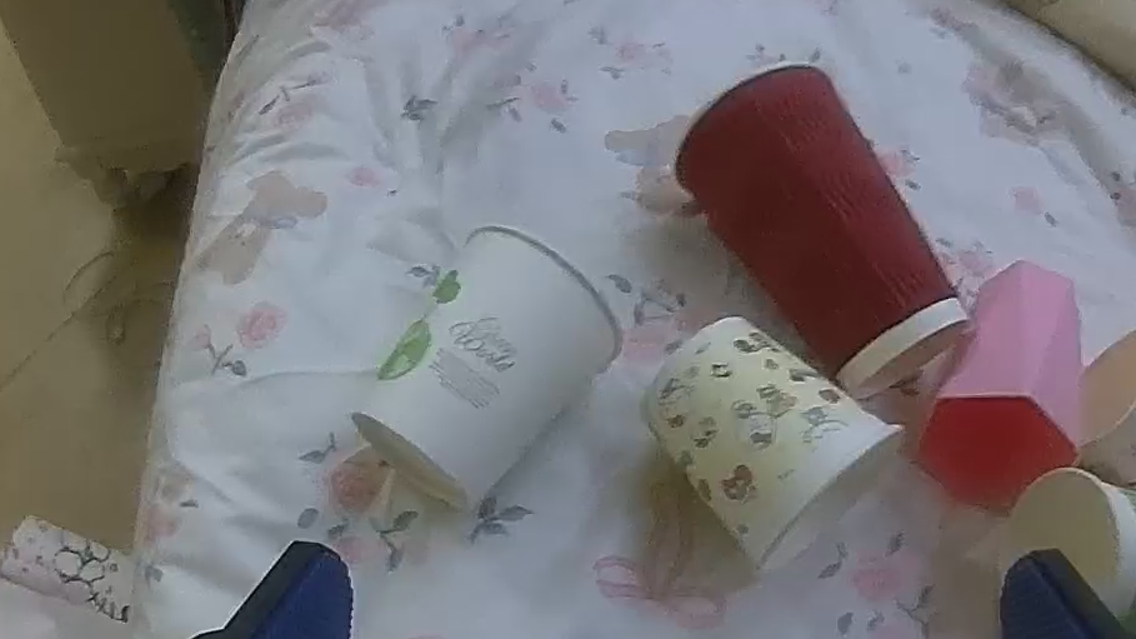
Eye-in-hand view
* **the red ribbed cup near x=776, y=159 width estimate:** 7 centimeters
* **the red ribbed cup near x=776, y=159 maximum length:** 13 centimeters
* **the small printed cup near x=513, y=339 distance from viewpoint:** 24 centimeters
* **real distance the cartoon-print cup near x=769, y=440 to the small printed cup near x=513, y=339:** 9 centimeters
